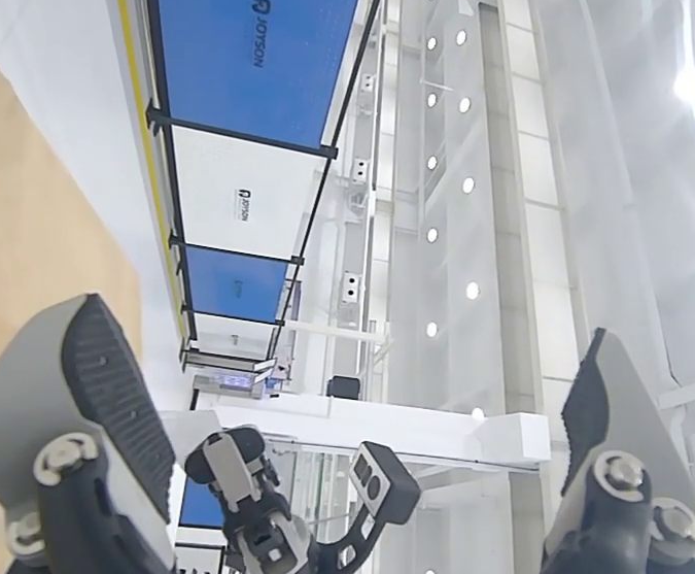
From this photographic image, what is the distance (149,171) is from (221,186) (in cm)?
52.4

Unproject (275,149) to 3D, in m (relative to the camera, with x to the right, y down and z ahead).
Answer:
(-0.465, -0.891, 3.243)

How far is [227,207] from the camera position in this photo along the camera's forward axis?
3.770m

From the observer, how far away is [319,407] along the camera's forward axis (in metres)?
7.024

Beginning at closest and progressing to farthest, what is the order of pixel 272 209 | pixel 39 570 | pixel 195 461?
pixel 39 570 → pixel 195 461 → pixel 272 209

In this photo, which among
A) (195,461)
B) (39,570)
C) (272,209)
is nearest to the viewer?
(39,570)

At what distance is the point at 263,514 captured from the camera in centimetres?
34.8

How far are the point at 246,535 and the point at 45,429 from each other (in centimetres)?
30.2

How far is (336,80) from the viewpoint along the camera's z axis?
276.6 cm

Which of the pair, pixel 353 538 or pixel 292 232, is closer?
pixel 353 538

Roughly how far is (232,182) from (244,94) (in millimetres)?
781

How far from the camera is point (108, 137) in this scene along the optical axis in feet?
7.937

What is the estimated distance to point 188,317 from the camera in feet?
18.118

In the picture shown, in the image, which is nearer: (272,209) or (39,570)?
(39,570)

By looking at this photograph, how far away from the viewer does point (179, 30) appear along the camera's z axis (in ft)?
8.321

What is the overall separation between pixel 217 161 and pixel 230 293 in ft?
6.184

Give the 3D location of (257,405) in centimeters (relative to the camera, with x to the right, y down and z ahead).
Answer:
(-127.2, 169.7, 698.2)

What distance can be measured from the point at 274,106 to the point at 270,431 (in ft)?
16.554

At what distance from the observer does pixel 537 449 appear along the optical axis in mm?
6679

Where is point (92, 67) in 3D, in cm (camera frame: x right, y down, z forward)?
(-107.4, -92.2, 207.5)

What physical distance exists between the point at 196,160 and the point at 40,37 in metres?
1.722

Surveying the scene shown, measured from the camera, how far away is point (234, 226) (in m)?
3.974
